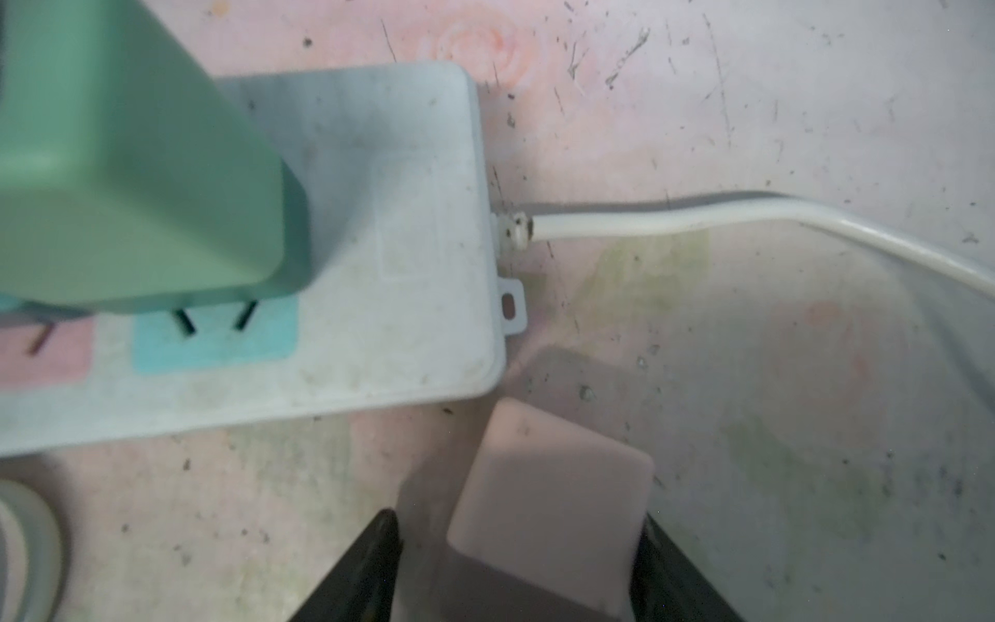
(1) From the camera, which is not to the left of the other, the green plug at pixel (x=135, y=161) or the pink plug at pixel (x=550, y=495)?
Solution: The pink plug
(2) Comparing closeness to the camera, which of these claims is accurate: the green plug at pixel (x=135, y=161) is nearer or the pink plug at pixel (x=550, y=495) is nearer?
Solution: The green plug is nearer
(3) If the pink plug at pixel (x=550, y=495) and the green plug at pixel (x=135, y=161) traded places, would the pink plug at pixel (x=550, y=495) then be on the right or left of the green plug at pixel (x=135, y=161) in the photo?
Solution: Left
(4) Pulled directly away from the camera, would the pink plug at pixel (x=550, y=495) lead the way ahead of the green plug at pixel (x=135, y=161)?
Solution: Yes
